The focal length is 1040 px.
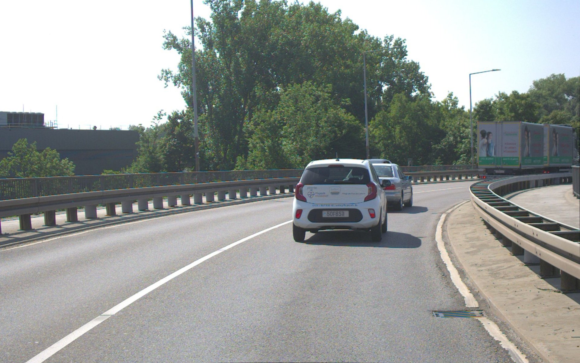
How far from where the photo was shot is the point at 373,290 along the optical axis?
12065mm

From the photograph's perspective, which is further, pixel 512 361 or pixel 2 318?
pixel 2 318

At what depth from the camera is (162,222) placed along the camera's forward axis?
24.3 metres

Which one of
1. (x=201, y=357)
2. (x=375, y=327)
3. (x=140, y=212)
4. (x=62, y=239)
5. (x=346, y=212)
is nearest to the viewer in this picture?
(x=201, y=357)

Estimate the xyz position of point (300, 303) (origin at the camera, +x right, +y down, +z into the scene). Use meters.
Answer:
(0.13, 1.32, 10.95)

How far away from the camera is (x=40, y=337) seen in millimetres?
8774

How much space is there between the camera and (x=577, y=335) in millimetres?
8367

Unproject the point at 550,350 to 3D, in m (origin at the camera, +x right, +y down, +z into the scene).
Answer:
(1.99, 1.31, 7.87)

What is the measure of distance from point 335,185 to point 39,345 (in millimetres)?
9921

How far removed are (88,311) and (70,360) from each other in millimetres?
2524

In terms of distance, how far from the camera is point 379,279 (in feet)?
42.6

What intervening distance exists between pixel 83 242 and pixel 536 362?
1226 centimetres

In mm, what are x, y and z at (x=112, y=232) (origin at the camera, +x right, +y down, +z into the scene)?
(-3568, 1106, 21076)

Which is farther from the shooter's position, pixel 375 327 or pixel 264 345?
pixel 375 327

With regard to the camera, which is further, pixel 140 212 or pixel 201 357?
pixel 140 212

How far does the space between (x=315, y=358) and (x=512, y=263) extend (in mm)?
6468

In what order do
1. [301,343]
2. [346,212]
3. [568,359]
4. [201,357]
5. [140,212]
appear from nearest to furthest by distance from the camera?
[568,359] < [201,357] < [301,343] < [346,212] < [140,212]

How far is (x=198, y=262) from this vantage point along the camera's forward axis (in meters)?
15.0

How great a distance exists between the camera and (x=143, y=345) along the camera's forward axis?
853 cm

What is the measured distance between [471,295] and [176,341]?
4.02m

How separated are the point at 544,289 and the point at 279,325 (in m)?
3.33

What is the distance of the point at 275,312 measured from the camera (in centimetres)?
1034

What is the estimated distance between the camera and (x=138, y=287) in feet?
39.9
